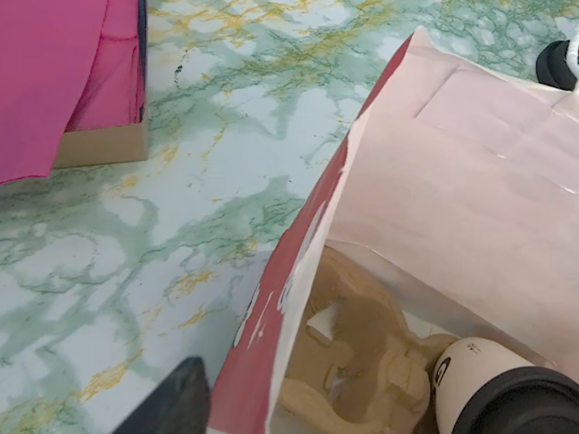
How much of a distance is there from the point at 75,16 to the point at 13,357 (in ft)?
0.69

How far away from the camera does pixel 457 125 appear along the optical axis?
174 mm

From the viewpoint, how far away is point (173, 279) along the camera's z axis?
0.37 meters

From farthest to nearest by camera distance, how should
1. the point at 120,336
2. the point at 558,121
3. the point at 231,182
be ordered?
the point at 231,182 > the point at 120,336 > the point at 558,121

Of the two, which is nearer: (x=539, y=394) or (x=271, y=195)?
(x=539, y=394)

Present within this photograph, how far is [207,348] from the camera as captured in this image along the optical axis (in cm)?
36.4

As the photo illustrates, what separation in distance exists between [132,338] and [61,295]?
0.05 metres

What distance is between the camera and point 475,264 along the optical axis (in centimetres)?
28.9

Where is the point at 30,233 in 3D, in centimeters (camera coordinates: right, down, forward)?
(-16.3, 0.4, 36.6)

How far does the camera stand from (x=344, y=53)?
1.481 ft

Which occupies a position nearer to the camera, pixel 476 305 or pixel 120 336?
pixel 476 305

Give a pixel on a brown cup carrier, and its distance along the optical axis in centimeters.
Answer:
(357,375), 34.3 centimeters

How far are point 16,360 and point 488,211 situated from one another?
0.29 meters

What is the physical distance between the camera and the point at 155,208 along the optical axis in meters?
0.38

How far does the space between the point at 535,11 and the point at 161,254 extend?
1.609 feet

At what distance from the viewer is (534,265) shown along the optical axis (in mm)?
257

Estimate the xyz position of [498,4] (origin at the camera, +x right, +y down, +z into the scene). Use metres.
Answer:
(0.252, -0.238, 0.513)

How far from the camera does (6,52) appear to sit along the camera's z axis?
1.156 feet
